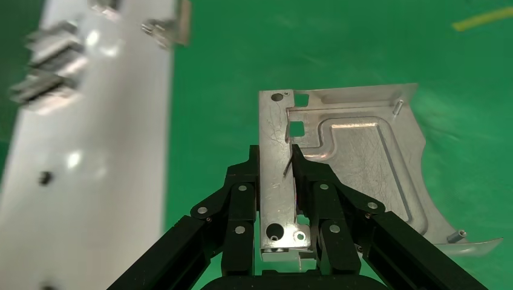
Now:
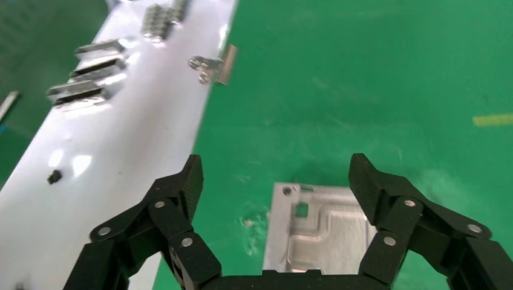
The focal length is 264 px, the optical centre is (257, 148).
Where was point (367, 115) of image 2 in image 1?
[341, 45]
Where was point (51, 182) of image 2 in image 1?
[43, 184]
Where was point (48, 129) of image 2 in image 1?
[23, 133]
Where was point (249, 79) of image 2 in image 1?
[210, 33]
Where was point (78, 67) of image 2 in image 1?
[31, 59]
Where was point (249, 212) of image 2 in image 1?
hidden
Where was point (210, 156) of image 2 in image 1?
[187, 124]
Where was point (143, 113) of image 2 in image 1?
[114, 94]
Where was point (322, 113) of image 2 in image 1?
[294, 54]
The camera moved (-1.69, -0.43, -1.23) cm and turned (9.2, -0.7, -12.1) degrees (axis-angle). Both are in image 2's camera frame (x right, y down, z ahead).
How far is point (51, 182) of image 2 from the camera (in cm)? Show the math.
Match in image 1: (43, 184)
Lens distortion: small
Without the rotation = (43, 184) rotated by (-9.2, 0.7, 12.1) degrees = (37, 181)
Parallax in x = 37 − 51 = -14 px
Pixels from centre = 37 − 257 = -220 px
Depth = (focal length × move right − pixels from centre × move ahead) ÷ parallax = (264 × (-1.69) − (-220) × (-1.23)) ÷ (-14) = (-446.16 − 270.6) ÷ (-14) = -716.76 ÷ (-14) = 51.2 cm
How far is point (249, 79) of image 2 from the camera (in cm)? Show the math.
Match in image 1: (210, 33)
Lens distortion: small
Without the rotation = (210, 33) rotated by (-9.2, 0.7, 12.1) degrees = (235, 74)
Parallax in x = 235 − 249 = -14 px
Pixels from centre = 235 − 257 = -22 px
Depth = (focal length × move right − pixels from centre × move ahead) ÷ parallax = (264 × (-1.69) − (-22) × (-1.23)) ÷ (-14) = (-446.16 − 27.06) ÷ (-14) = -473.22 ÷ (-14) = 33.8 cm
